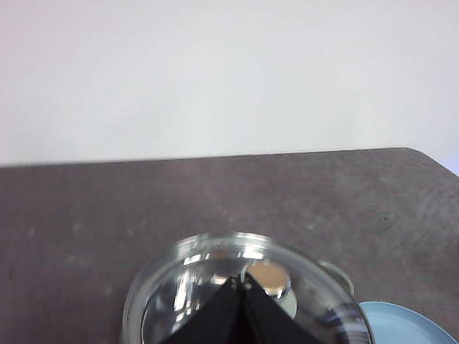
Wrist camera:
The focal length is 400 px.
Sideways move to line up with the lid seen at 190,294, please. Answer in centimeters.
Maybe 5.6 cm to the left.
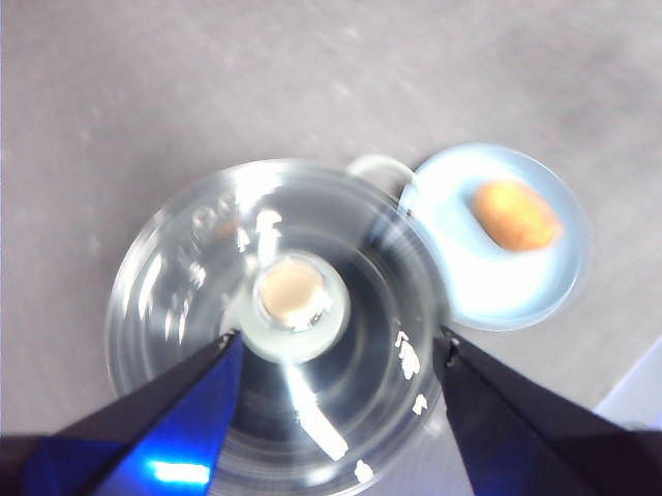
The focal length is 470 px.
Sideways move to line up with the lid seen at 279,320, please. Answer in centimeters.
Maybe 3.5 cm to the left.
